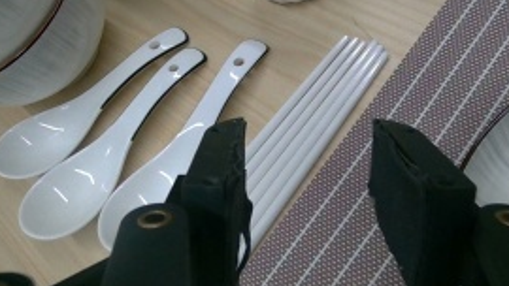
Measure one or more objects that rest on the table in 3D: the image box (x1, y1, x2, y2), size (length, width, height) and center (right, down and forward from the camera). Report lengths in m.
- white ceramic spoon: [19, 49, 205, 241], [0.130, 0.038, 0.022], [-0.079, -0.005, 0.237] m

